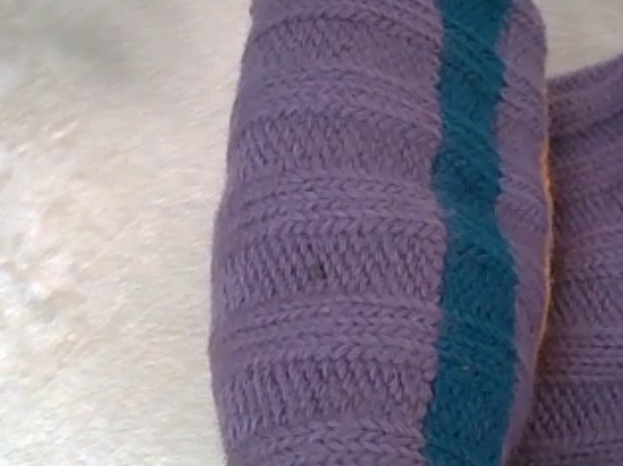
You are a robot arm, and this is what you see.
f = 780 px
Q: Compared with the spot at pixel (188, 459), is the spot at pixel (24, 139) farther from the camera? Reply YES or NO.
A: YES
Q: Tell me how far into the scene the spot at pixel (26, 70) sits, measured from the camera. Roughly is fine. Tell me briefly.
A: I'd say 15 centimetres.
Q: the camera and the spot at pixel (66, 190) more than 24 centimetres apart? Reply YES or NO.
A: NO
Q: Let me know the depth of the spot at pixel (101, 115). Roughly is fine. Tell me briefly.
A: Depth: 14 centimetres.
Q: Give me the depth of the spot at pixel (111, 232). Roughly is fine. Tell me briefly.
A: Roughly 13 centimetres.
